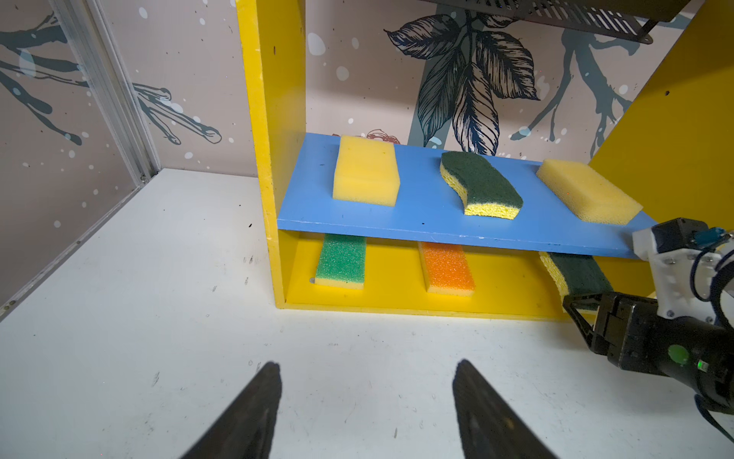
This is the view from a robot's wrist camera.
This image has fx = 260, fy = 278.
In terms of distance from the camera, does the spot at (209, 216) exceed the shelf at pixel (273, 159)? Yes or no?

Yes.

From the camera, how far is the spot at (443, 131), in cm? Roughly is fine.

I'd say 56 centimetres.

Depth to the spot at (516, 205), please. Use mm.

I'd say 290 millimetres.

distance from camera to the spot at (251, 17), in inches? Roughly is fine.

It's about 6 inches away.

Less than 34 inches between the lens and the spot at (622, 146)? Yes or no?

Yes.

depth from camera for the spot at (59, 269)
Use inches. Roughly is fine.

Its depth is about 13 inches.

